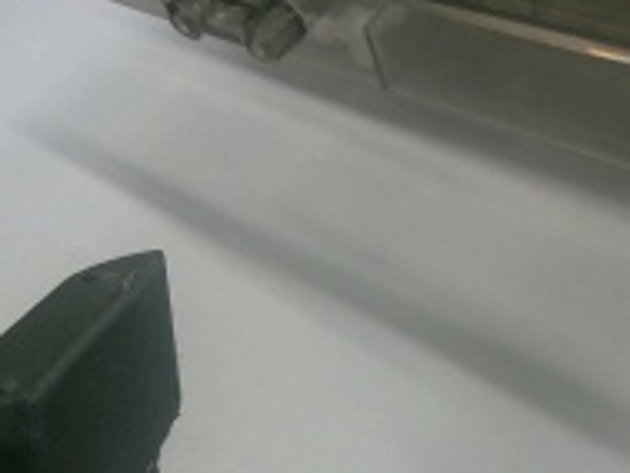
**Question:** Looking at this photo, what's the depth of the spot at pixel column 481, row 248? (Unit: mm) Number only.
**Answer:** 217

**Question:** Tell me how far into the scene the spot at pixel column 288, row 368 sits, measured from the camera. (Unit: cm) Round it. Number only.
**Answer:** 21

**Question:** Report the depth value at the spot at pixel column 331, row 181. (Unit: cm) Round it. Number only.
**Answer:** 25

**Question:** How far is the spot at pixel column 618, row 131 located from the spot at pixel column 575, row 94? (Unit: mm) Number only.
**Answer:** 11

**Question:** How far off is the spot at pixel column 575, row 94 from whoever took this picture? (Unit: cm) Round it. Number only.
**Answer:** 13

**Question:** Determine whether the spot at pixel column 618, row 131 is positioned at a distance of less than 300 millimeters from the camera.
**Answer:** yes

